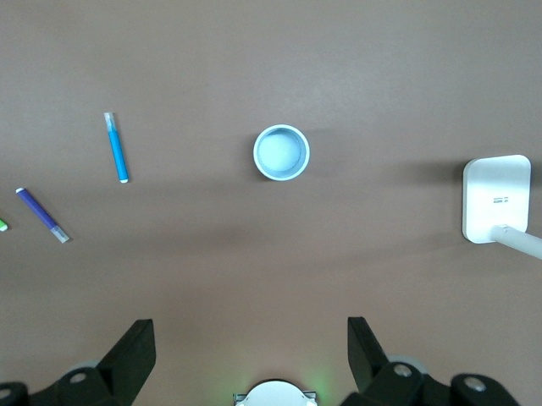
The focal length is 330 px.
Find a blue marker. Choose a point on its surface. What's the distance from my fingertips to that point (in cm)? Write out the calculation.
Where the fingertips would meet: at (251, 323), depth ≈ 16.4 cm
Blue marker: at (23, 194), depth ≈ 63.2 cm
Ahead = object depth - fingertip depth = 63.2 - 16.4 = 46.8 cm
Right of the fingertips ≈ -47.6 cm
Down from the fingertips ≈ -8.0 cm
Total distance = √(ahead² + right² + down²) = √(46.8² + (-47.6)² + (-8.0)²) = 67.2 cm
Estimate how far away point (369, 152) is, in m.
0.622
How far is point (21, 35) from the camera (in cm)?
57.7
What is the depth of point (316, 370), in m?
0.732
